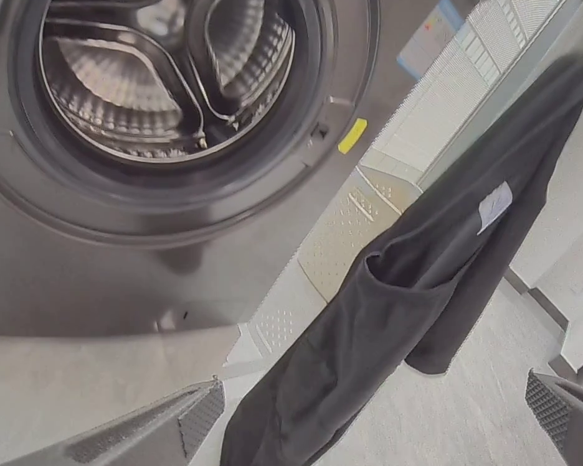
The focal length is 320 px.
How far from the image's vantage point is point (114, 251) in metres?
0.410

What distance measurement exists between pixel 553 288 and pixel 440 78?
1.794 m

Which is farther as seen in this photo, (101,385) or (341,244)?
(341,244)

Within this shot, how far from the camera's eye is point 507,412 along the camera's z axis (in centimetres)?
85.0

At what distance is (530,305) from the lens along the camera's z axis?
6.141 ft

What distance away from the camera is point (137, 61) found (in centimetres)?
50.8

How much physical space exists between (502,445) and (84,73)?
1.333 meters

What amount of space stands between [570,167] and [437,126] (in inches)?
42.74

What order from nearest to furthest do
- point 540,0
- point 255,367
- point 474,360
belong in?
point 255,367
point 474,360
point 540,0

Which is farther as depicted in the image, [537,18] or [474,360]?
[537,18]

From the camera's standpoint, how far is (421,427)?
68.3 centimetres

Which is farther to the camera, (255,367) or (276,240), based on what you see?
(255,367)

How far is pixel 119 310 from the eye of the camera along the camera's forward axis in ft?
1.607

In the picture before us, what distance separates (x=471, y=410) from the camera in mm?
795

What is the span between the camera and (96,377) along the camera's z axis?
47.1 centimetres

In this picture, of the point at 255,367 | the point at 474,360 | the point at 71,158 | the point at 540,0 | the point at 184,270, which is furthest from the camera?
the point at 540,0

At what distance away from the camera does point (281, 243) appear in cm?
54.5

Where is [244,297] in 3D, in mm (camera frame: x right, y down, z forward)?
(-90, 121, 613)

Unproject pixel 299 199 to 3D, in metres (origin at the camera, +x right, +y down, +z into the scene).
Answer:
(0.011, -0.050, 0.486)

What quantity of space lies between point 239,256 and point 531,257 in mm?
2247

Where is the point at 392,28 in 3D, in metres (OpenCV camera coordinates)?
(0.112, -0.248, 0.332)

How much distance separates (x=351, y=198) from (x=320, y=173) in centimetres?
36.5

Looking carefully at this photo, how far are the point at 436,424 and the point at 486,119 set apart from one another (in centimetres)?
171.6
